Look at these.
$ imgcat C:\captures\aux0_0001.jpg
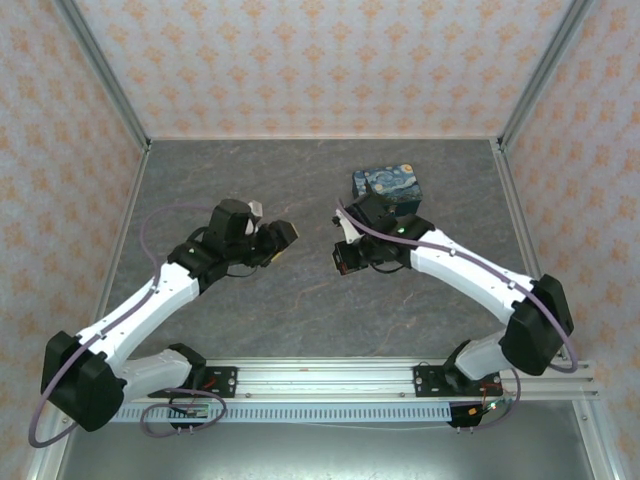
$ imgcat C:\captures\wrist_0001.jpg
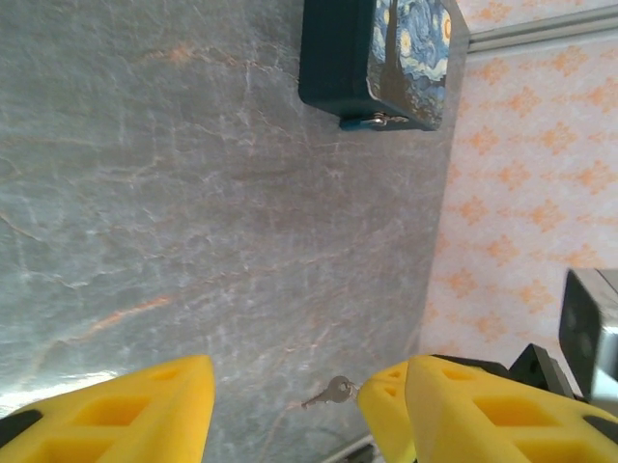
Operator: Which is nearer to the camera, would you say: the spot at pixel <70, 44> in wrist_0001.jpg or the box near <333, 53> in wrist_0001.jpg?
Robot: The spot at pixel <70, 44> in wrist_0001.jpg
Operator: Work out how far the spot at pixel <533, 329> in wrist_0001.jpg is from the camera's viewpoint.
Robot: 65.0 centimeters
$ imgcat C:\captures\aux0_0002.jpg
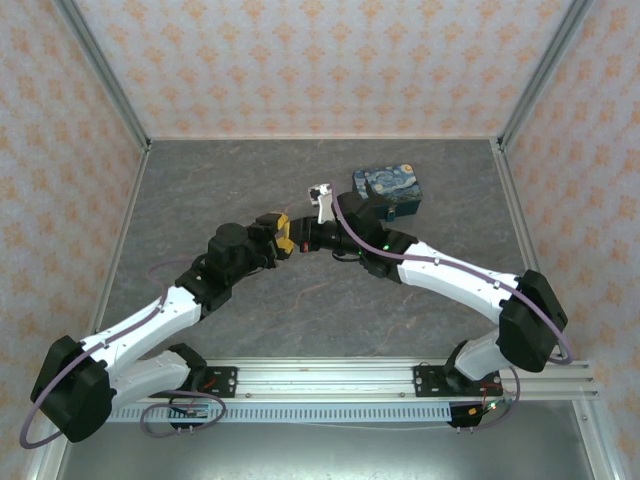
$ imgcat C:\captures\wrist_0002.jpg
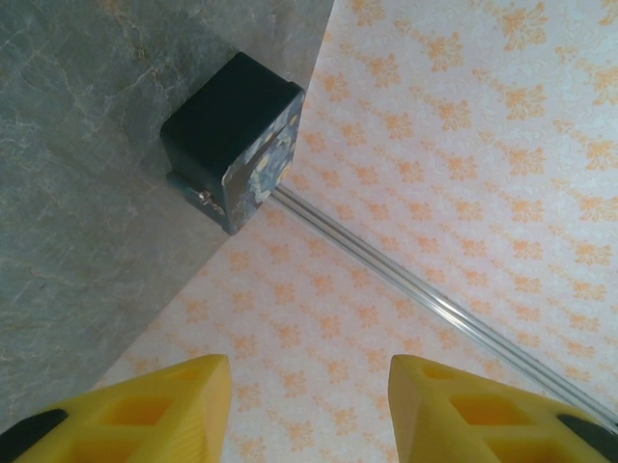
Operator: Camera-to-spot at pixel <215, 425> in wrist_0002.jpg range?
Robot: 8.2 centimeters
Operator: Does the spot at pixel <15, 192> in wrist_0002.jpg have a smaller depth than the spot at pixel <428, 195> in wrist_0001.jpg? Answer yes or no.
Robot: Yes
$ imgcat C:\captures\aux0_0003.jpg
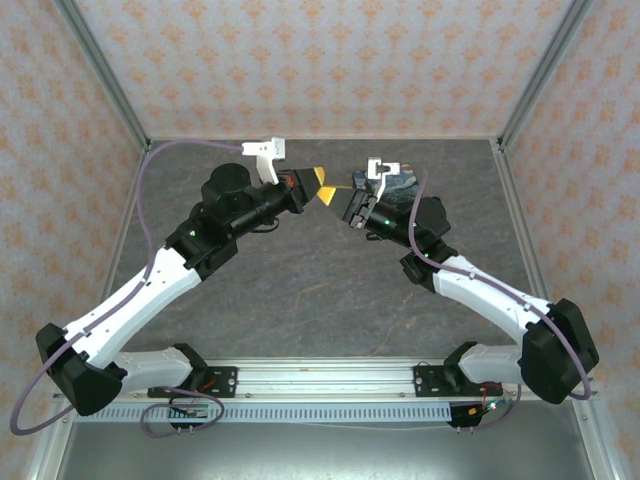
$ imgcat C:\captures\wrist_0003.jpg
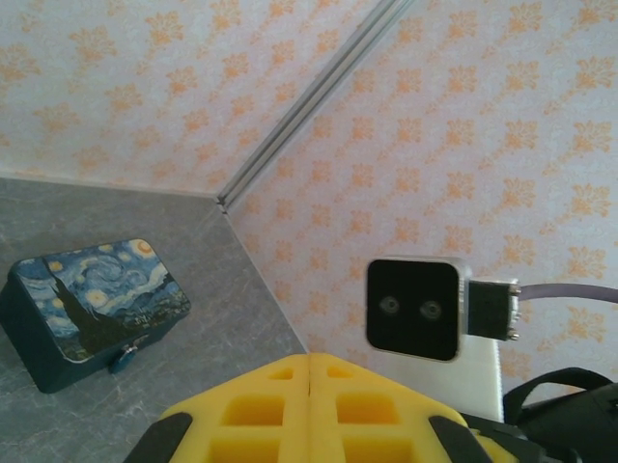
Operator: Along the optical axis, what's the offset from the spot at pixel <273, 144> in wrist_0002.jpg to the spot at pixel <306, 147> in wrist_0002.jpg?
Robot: 39.7 centimeters
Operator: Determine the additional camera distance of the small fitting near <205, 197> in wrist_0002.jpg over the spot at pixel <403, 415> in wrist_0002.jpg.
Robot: 31.9 centimeters
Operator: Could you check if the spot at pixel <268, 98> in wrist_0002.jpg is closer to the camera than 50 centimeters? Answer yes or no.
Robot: Yes
